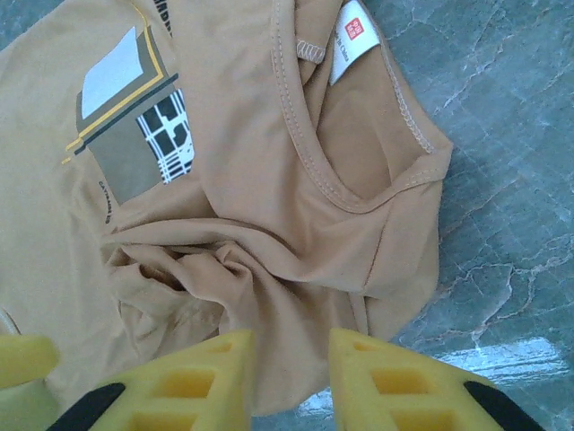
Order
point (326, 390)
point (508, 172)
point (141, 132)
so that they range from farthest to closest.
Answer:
point (141, 132) → point (326, 390) → point (508, 172)

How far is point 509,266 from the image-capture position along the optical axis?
0.163 meters

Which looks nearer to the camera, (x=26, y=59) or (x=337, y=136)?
(x=337, y=136)

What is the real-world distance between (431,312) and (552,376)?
0.057 meters

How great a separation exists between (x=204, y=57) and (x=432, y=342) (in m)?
0.197

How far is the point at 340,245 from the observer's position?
6.63 inches

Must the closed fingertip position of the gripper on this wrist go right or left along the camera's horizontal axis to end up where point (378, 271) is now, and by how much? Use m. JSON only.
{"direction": "right", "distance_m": 0.038}

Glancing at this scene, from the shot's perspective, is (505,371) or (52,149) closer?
(505,371)

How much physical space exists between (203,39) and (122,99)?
7.5 cm

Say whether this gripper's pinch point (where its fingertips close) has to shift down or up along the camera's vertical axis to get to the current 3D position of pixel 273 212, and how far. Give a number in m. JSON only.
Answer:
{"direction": "up", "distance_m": 0.035}

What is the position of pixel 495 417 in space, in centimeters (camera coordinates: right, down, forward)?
(3.2, 3.2, 5.4)

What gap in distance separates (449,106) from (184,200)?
0.150 meters

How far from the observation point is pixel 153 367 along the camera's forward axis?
0.070 metres

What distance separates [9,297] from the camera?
1.114ft

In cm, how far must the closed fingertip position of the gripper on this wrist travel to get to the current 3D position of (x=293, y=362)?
8.7

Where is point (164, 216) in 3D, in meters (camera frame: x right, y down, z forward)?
(-0.076, 0.003, 0.210)

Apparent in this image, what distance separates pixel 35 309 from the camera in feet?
1.057

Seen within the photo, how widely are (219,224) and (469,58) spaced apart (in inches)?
5.74

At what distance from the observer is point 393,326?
0.592ft

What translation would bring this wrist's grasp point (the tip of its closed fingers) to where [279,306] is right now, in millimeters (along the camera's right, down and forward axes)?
(-6, 11, 81)

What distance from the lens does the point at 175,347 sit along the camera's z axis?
19.2cm

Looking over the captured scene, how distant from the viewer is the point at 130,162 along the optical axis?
0.792ft

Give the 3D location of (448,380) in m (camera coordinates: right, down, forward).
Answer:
(0.029, 0.031, 0.064)

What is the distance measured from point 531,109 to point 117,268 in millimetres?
218

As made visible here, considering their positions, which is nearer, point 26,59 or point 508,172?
point 508,172

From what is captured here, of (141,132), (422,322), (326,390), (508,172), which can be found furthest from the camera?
(141,132)

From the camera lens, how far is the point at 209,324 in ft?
0.604
